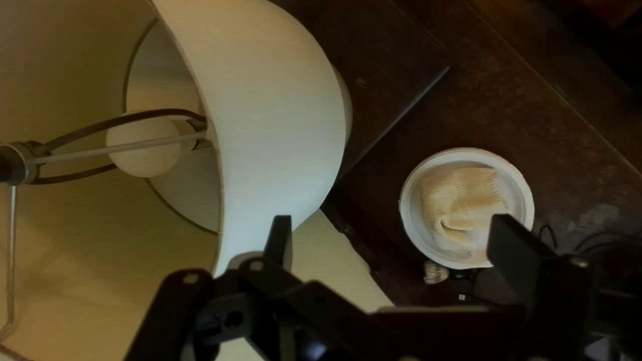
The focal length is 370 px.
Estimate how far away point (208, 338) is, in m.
0.11
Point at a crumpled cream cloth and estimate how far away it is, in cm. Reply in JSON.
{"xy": [461, 201], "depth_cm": 73.1}
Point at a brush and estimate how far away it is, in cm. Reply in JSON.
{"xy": [436, 274], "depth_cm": 80.1}
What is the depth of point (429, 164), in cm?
75.5
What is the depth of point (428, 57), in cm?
61.9
